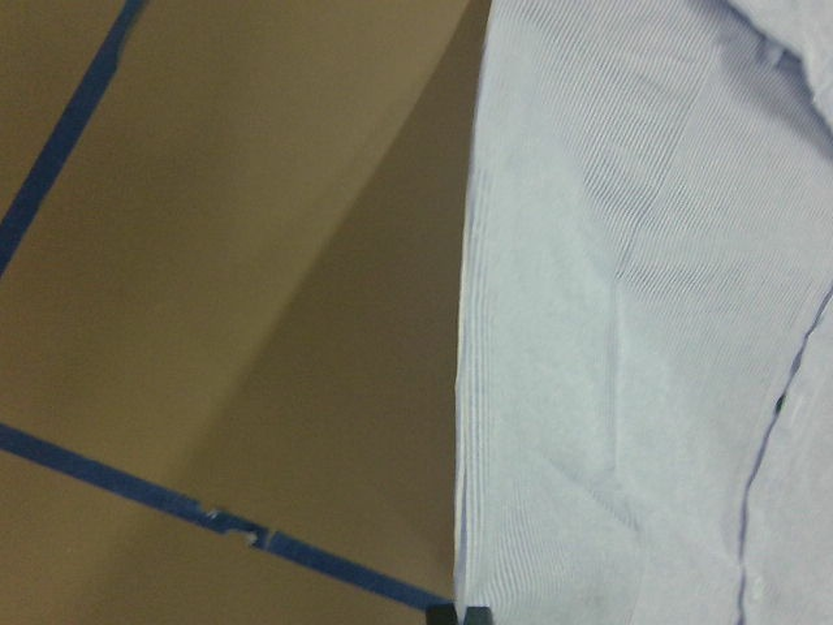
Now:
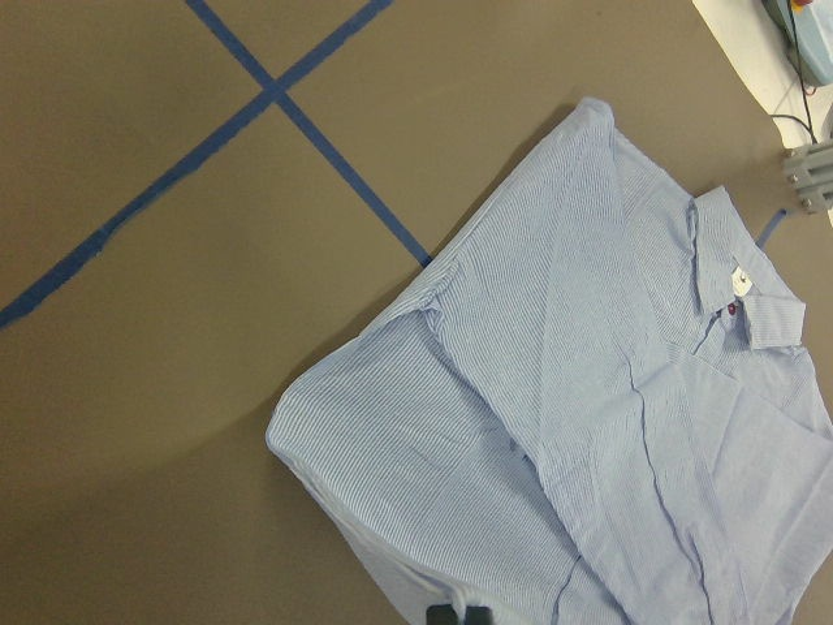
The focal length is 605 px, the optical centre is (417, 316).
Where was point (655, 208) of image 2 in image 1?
out of view
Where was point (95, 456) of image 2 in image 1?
[284, 136]
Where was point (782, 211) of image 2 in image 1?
out of view
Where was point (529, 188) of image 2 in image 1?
out of view
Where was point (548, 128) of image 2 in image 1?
out of view
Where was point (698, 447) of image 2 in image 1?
out of view
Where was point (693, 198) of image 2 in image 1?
out of view
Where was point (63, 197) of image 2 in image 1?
out of view
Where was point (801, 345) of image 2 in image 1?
out of view
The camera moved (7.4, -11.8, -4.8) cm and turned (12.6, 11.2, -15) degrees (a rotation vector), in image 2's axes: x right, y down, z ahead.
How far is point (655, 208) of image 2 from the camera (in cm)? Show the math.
Same point in image 1: out of view, so can't triangulate
Depth: about 54.4 cm
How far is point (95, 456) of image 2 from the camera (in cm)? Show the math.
Same point in image 1: (284, 136)
Lens distortion: small
With the camera's turn undone = (284, 136) rotated by (-12.6, -11.2, 15) degrees = (199, 223)
Parallax in y = 223 - 456 = -233 px
Pixels from centre = 223 - 316 = -93 px
Depth = (focal length * move down - pixels from centre * move ahead) / parallax = (605 * (-11.8) - (-93) * (-4.8)) / (-233) = (-7139 - 446.4) / (-233) = -7585.4 / (-233) = 32.6 cm
